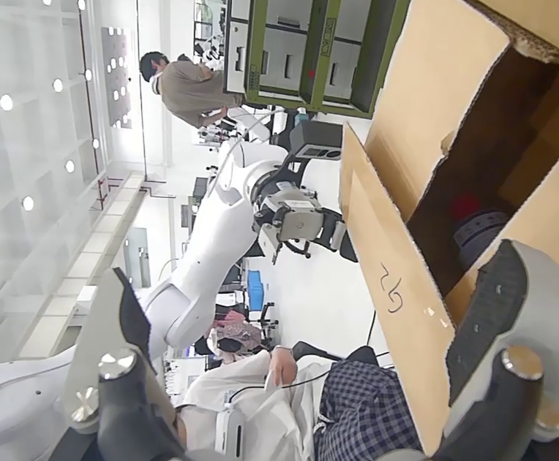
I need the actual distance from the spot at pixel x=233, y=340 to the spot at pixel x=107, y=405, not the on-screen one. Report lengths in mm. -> 4111 millimetres
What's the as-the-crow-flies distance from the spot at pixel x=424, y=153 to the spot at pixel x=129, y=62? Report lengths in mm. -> 7217 millimetres
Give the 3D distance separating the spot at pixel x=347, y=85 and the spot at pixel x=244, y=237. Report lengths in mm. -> 1433 millimetres
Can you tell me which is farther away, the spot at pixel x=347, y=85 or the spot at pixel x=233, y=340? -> the spot at pixel x=233, y=340
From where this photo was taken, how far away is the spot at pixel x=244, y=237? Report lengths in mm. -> 566 millimetres
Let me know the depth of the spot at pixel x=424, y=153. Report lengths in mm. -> 231 millimetres
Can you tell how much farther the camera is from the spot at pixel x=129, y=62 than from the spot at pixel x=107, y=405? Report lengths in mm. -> 6230 millimetres
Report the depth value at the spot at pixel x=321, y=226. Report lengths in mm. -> 423 millimetres
